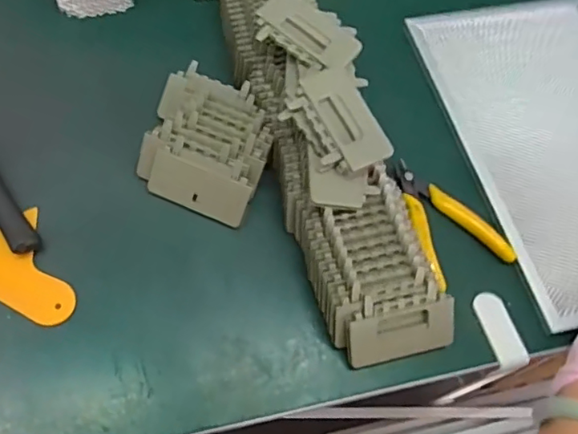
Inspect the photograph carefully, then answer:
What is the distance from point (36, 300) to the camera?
40.9 centimetres

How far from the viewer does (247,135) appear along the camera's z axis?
1.524 ft

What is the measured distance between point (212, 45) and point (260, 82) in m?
0.111

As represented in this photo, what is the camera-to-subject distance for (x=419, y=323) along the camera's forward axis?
440mm

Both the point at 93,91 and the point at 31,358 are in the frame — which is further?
the point at 93,91

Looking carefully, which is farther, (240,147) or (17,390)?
(240,147)

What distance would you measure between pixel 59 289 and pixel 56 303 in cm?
1.2

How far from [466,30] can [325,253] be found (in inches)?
12.48

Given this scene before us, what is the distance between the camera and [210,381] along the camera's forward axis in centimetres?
41.3

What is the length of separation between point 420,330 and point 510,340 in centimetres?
7.7

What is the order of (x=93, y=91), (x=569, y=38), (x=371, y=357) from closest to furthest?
(x=371, y=357)
(x=93, y=91)
(x=569, y=38)

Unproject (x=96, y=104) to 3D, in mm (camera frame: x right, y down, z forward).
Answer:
(-188, -109, 528)

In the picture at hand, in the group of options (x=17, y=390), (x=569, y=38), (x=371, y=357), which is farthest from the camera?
(x=569, y=38)

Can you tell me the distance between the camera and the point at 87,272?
0.433 metres

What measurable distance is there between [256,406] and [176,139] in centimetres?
22.2

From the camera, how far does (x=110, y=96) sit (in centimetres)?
53.4

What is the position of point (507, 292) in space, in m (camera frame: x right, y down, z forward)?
(0.180, 0.065, 0.488)

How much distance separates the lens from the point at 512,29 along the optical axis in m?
0.624

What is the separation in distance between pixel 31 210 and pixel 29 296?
77mm

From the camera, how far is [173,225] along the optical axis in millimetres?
479

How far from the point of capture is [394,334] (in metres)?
0.436

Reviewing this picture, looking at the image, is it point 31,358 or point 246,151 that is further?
point 246,151

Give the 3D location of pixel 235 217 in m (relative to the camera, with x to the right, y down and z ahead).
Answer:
(-0.046, 0.001, 0.466)
